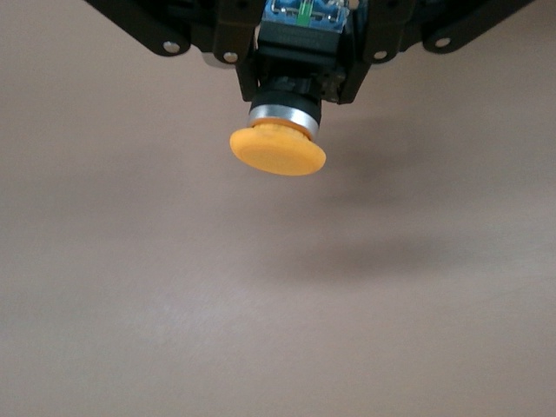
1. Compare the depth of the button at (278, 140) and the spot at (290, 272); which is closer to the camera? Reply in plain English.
The button at (278, 140), it seems.
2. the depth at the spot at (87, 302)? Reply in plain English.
The spot at (87, 302) sits about 27.5 cm away.
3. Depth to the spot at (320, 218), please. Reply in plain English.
It's roughly 28.8 cm from the lens.
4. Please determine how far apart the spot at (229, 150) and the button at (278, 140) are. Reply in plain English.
Just about 18.1 cm.
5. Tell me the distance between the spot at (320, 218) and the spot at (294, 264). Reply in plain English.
Roughly 4.5 cm in a straight line.
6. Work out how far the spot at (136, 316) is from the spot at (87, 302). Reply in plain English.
4.4 cm or so.
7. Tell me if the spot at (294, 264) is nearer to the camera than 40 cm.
yep
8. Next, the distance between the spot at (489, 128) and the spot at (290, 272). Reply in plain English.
Somewhere around 22.3 cm.
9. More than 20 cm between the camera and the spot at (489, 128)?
yep
